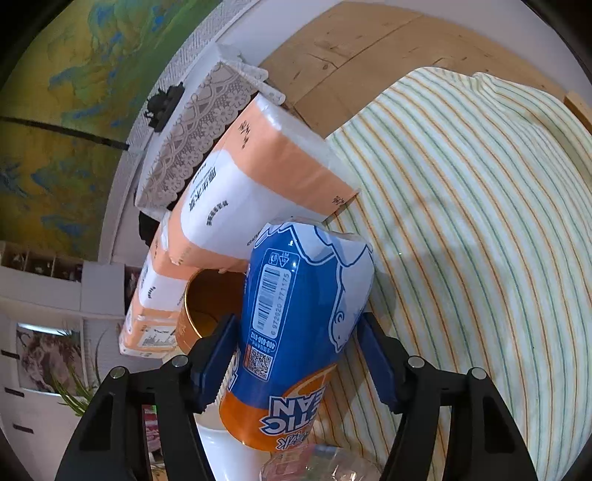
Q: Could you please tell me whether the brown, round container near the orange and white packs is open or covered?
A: It is open, with its inside visible.
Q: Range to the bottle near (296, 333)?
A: About 9.0 cm
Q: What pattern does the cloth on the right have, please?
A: Stripes
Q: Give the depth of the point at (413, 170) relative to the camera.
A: About 12.2 cm
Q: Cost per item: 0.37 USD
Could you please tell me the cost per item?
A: 0.37 USD
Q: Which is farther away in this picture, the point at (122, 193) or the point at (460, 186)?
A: The point at (122, 193)
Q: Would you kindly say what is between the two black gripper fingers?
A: A blue and orange container with white lettering is between the gripper fingers.
